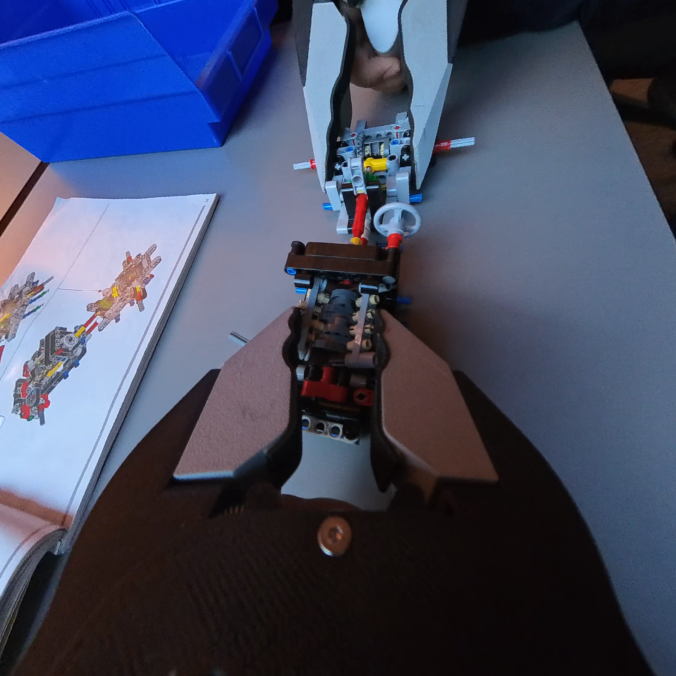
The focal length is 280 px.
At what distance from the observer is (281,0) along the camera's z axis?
1.162 feet

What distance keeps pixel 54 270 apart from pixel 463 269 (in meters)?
0.351

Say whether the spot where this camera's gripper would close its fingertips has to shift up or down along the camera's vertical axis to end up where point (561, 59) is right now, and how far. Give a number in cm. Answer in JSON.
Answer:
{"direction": "up", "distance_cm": 21.1}

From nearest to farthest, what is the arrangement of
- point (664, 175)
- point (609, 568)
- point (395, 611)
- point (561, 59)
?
point (395, 611) → point (609, 568) → point (561, 59) → point (664, 175)

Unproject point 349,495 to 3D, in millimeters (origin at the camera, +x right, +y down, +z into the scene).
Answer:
(6, 80, 143)

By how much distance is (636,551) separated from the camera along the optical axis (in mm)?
113

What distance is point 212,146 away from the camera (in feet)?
0.943

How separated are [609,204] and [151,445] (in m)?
0.259

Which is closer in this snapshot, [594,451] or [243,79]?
[594,451]

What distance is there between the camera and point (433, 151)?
0.206 meters

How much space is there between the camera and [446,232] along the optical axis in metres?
0.191

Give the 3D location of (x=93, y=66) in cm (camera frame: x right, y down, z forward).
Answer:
(-19.7, -22.0, 22.9)

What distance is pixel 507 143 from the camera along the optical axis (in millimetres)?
209

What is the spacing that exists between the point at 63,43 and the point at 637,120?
4.382 feet

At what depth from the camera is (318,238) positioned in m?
0.213

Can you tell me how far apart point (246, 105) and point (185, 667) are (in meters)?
0.407

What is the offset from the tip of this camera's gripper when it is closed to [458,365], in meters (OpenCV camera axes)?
(0.067, 0.030, 0.004)

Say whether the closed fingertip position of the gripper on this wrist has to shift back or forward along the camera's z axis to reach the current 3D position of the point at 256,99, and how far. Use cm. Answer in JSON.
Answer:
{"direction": "forward", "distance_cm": 15.5}

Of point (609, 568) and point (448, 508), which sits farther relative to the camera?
point (609, 568)

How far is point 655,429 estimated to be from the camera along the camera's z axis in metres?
0.127

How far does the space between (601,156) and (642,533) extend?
218mm

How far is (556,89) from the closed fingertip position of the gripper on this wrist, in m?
0.254

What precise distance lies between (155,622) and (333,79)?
251 mm

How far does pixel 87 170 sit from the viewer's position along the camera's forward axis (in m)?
0.326

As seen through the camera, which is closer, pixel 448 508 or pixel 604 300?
pixel 448 508

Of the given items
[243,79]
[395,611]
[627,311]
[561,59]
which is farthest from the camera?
[243,79]

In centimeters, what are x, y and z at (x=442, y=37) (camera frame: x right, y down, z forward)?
(5.9, -16.9, 16.0)
